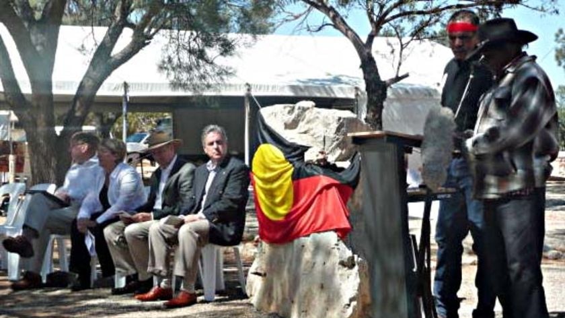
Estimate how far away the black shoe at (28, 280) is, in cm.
822.7
